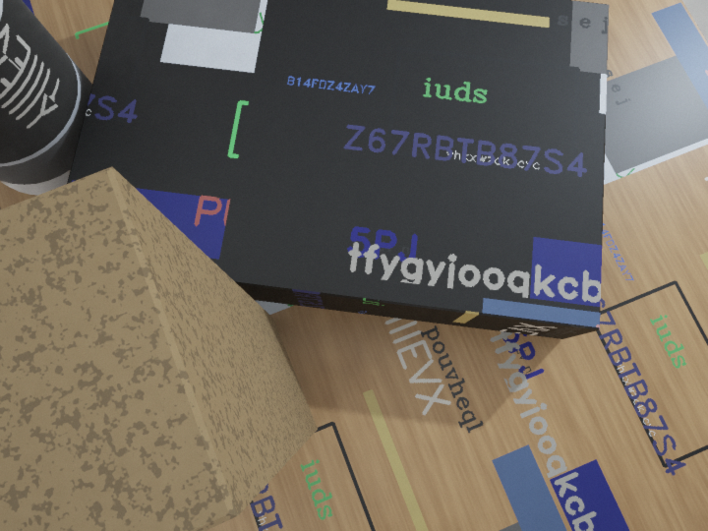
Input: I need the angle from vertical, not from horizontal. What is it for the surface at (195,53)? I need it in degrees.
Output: 90
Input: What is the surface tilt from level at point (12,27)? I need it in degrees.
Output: 90
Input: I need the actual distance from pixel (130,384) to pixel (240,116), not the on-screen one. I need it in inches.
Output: 7
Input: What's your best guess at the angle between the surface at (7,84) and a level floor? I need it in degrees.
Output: 90
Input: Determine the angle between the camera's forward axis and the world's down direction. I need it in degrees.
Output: 13
